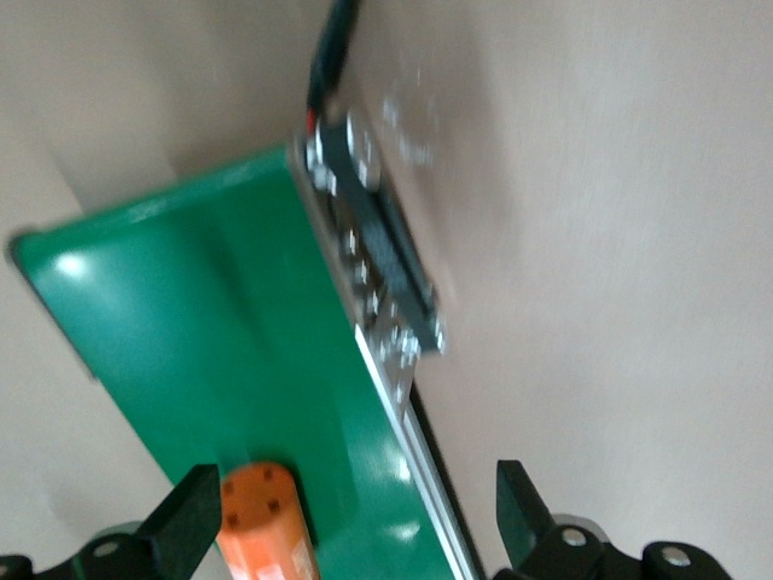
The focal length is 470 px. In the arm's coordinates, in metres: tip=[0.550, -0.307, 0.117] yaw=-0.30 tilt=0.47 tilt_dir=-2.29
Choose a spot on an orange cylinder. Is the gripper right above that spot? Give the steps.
Orange cylinder: at (263, 543)
Going straight down, the gripper lands at: (398, 348)
Error right in the picture: about -0.055 m
Error up in the picture: about -0.076 m
Picture right, in the arm's axes = (cos(yaw), sin(yaw)) = (cos(-0.30), sin(-0.30)) = (0.955, -0.296)
Picture up, in the arm's axes = (-sin(yaw), cos(yaw)) = (0.296, 0.955)
Move = error right * picture right + error up * picture up = -0.055 * (0.955, -0.296) + (-0.076) * (0.296, 0.955) = (-0.075, -0.056) m
Goal = tip + move = (0.550, -0.307) + (-0.075, -0.056) = (0.475, -0.363) m
Distance to move = sqrt((-0.075)^2 + (-0.056)^2) = 0.094 m
Lined up (within 0.02 m)? 0.094 >= 0.02, so no
